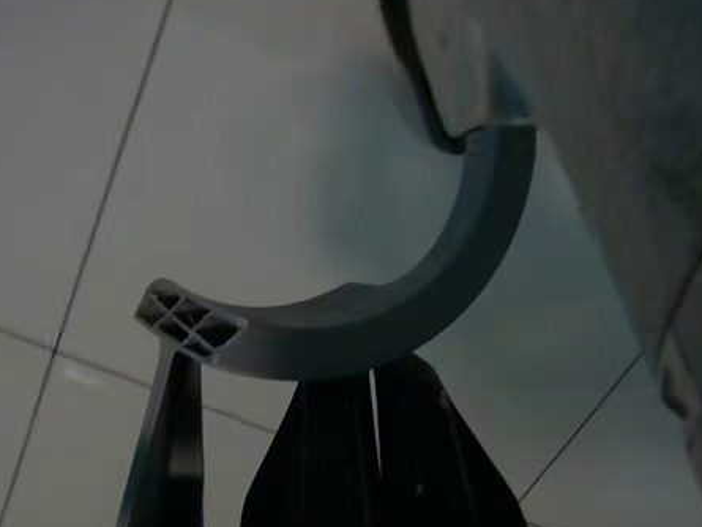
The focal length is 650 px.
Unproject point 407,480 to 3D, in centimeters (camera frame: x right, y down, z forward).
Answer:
(0.7, 2.5, 7.5)

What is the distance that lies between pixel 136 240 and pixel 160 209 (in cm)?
4.2

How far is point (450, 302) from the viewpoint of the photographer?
9.7cm

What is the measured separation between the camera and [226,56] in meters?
0.577

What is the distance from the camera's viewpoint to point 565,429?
2.541 ft

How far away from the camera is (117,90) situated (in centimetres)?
57.7

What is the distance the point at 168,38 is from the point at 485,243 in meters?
0.535

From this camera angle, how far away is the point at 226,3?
22.12 inches

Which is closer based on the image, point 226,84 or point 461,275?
point 461,275

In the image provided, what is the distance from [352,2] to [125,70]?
0.213 meters

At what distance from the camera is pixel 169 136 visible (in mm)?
597

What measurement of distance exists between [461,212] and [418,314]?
0.025 meters

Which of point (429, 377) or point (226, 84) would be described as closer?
point (429, 377)

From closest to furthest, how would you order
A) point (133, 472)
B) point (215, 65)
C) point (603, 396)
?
point (133, 472), point (215, 65), point (603, 396)

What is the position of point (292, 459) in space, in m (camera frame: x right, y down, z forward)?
(-0.007, 0.025, 0.079)

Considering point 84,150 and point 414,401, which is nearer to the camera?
point 414,401

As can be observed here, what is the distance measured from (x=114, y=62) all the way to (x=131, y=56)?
0.017 m

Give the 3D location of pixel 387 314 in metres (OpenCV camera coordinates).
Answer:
(0.005, 0.007, 0.091)

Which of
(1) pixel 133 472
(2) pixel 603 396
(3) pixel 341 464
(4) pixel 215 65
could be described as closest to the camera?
(3) pixel 341 464

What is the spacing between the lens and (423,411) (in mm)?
83

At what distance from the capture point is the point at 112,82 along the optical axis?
0.574m

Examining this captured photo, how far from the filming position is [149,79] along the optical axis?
576 millimetres

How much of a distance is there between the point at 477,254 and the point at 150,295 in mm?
51
